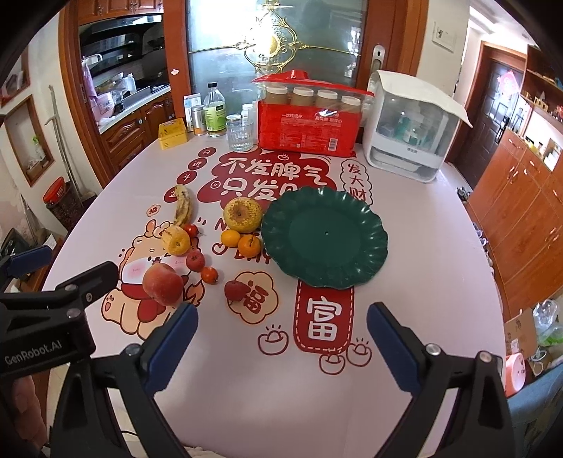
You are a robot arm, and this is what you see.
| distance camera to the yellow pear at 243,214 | 0.371 m |
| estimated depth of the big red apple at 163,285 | 0.275 m |
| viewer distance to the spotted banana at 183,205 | 0.401 m |
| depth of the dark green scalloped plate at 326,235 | 0.399 m |
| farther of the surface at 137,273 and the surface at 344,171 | The surface at 344,171 |
